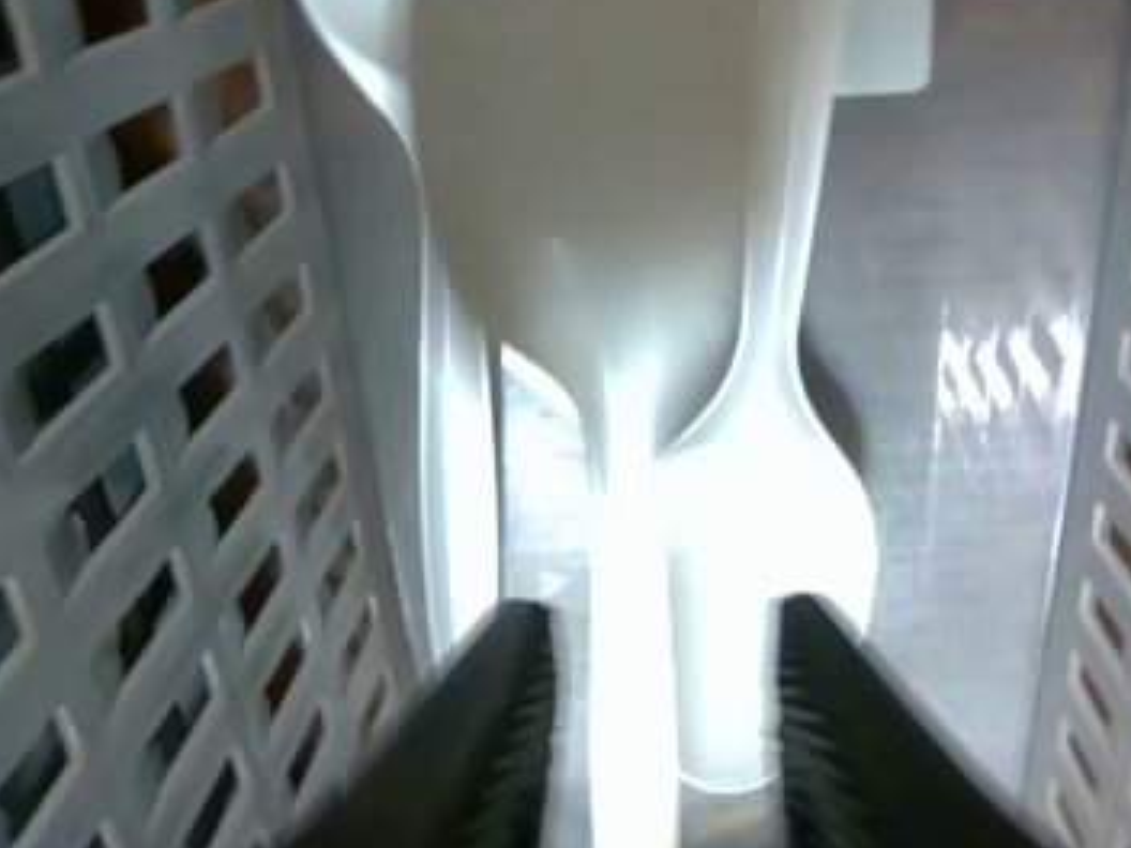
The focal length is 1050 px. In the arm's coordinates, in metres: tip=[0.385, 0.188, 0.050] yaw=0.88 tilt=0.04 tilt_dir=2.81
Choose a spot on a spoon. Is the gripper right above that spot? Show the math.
Spoon: pixel (772, 528)
Going straight down, the gripper lands at: (653, 403)
Error right in the image ≈ 0.018 m
Error up in the image ≈ -0.022 m
Image right, in the arm's axes = (cos(yaw), sin(yaw)) = (cos(0.88), sin(0.88)) = (0.637, 0.771)
Image up, in the arm's axes = (-sin(yaw), cos(yaw)) = (-0.771, 0.637)
Move = error right * image right + error up * image up = 0.018 * (0.637, 0.771) + (-0.022) * (-0.771, 0.637) = (0.028, 0.000) m
Target = tip + move = (0.385, 0.188) + (0.028, 0.000) = (0.413, 0.188) m
Length of the move = sqrt(0.028^2 + 0.000^2) = 0.028 m
Lined up (within 0.02 m)? 0.028 >= 0.02, so no
